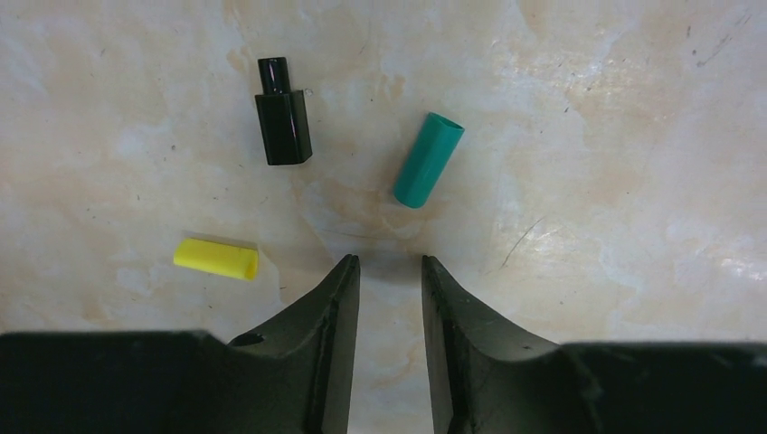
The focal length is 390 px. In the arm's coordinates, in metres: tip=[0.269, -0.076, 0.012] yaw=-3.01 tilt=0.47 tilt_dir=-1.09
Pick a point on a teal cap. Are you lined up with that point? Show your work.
Teal cap: at (440, 133)
Where the gripper would land: (391, 261)
Offset right in the picture ≈ 0.017 m
Offset up in the picture ≈ 0.053 m
Picture right, in the arm's axes = (cos(yaw), sin(yaw)) = (cos(-3.01), sin(-3.01)) = (-0.991, -0.131)
Picture up, in the arm's axes = (-sin(yaw), cos(yaw)) = (0.131, -0.991)
Move = offset right × picture right + offset up × picture up = 0.017 × (-0.991, -0.131) + 0.053 × (0.131, -0.991) = (-0.010, -0.055) m
Goal = tip + move = (0.269, -0.076) + (-0.010, -0.055) = (0.259, -0.131) m
Length of the move = √((-0.010)² + (-0.055)²) = 0.056 m
Lined up (within 0.02 m)? 0.056 ≥ 0.02, so no
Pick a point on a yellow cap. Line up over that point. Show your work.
Yellow cap: at (230, 261)
Where the gripper would land: (391, 261)
Offset right in the picture ≈ -0.064 m
Offset up in the picture ≈ -0.001 m
Picture right, in the arm's axes = (cos(yaw), sin(yaw)) = (cos(-3.01), sin(-3.01)) = (-0.991, -0.131)
Picture up, in the arm's axes = (-sin(yaw), cos(yaw)) = (0.131, -0.991)
Move = offset right × picture right + offset up × picture up = -0.064 × (-0.991, -0.131) + (-0.001) × (0.131, -0.991) = (0.063, 0.009) m
Goal = tip + move = (0.269, -0.076) + (0.063, 0.009) = (0.332, -0.067) m
Length of the move = √(0.063² + 0.009²) = 0.064 m
Lined up before moving (within 0.02 m)? 0.064 ≥ 0.02, so no
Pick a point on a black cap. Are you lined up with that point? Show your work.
Black cap: at (280, 106)
Where the gripper would land: (391, 261)
Offset right in the picture ≈ -0.033 m
Offset up in the picture ≈ 0.061 m
Picture right, in the arm's axes = (cos(yaw), sin(yaw)) = (cos(-3.01), sin(-3.01)) = (-0.991, -0.131)
Picture up, in the arm's axes = (-sin(yaw), cos(yaw)) = (0.131, -0.991)
Move = offset right × picture right + offset up × picture up = -0.033 × (-0.991, -0.131) + 0.061 × (0.131, -0.991) = (0.041, -0.056) m
Goal = tip + move = (0.269, -0.076) + (0.041, -0.056) = (0.310, -0.132) m
Length of the move = √(0.041² + (-0.056)²) = 0.069 m
Lined up (within 0.02 m)? 0.069 ≥ 0.02, so no
